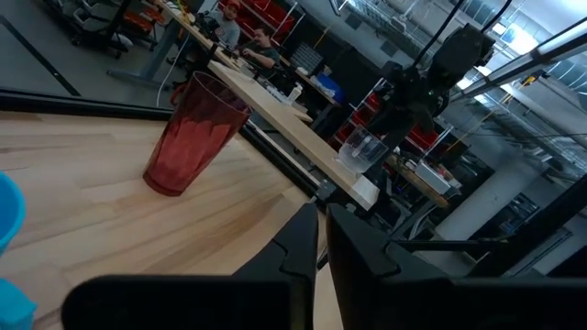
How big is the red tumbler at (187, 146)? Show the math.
True span ≈ 17.4 cm
Endpoints: (158, 192), (227, 86)
Span in the image = √((227 - 158)² + (192 - 86)²) = 126 px
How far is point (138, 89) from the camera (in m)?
3.00
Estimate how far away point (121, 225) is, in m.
0.32
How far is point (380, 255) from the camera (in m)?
0.07
